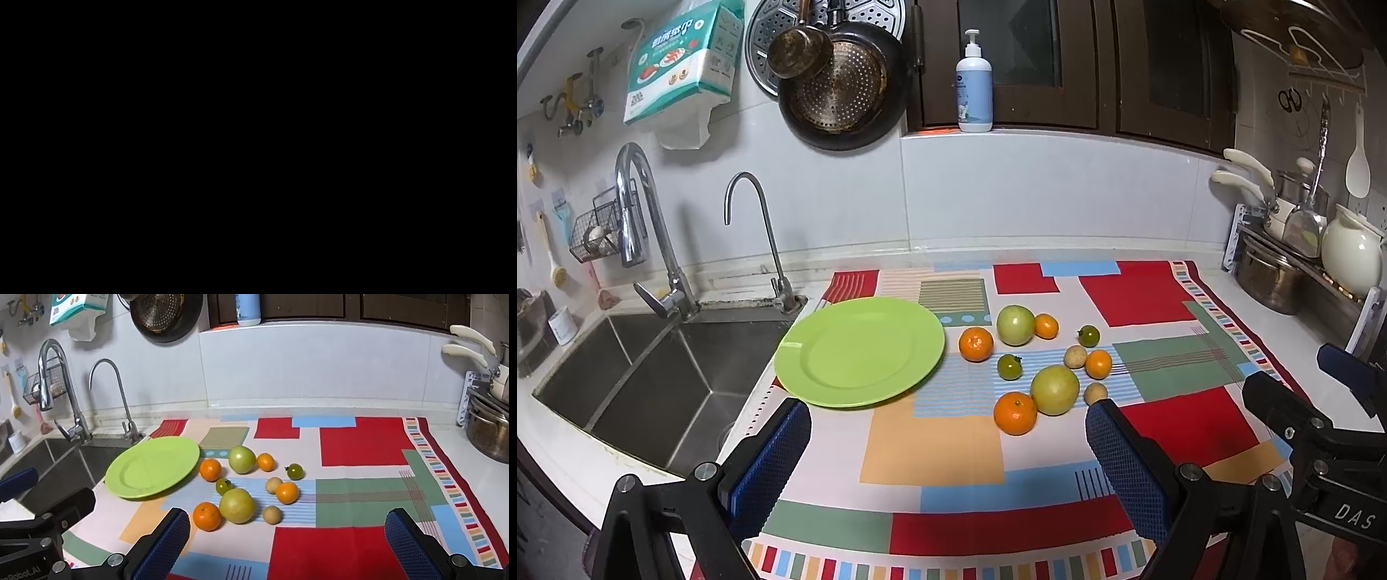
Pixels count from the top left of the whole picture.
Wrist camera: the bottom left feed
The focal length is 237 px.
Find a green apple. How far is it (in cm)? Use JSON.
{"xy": [242, 459], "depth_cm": 41.1}
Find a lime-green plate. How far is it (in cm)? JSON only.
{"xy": [153, 466], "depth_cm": 44.8}
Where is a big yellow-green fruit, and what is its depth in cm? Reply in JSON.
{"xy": [237, 505], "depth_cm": 30.8}
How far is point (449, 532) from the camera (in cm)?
27.1
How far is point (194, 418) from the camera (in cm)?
64.0
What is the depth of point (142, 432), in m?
0.622
